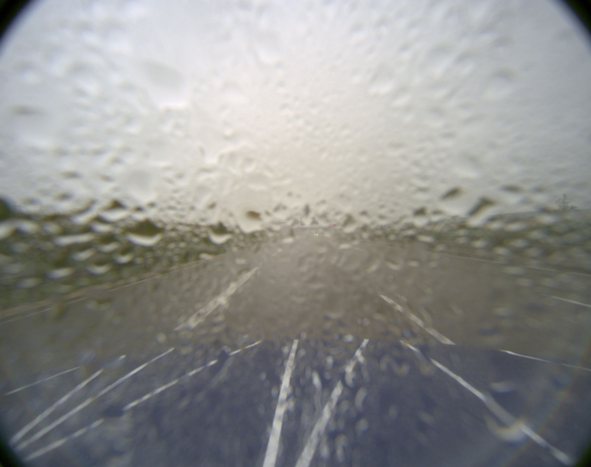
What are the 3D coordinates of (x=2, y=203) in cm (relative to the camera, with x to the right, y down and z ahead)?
(-1454, -162, 1026)

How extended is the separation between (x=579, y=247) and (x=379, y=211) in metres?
10.5

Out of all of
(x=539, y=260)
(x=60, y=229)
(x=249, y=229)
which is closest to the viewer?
(x=539, y=260)

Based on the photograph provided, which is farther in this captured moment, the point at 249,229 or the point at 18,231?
the point at 249,229

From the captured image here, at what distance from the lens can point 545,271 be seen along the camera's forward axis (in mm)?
7768

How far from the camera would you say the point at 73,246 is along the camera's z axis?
34.8 feet

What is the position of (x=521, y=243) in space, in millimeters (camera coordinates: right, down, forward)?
(10924, 395, 10085)

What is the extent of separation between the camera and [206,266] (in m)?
11.6

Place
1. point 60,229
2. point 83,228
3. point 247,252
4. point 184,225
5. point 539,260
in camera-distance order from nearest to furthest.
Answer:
point 539,260, point 60,229, point 83,228, point 247,252, point 184,225

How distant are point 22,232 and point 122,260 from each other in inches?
154

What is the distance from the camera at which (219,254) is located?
62.1 ft

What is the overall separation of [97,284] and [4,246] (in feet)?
17.4

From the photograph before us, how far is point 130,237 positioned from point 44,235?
4702 mm

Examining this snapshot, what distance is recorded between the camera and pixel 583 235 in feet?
26.2

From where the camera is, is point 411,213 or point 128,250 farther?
point 128,250

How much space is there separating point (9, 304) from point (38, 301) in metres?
1.17

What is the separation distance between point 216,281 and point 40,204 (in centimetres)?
1252

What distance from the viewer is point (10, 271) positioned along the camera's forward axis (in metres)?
8.05

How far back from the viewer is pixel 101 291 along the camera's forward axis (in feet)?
22.1

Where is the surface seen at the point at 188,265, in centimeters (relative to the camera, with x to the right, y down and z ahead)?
(-654, 177, 1254)

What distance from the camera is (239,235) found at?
40.4 m

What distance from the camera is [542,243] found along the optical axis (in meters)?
9.41

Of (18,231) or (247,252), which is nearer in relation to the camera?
(18,231)
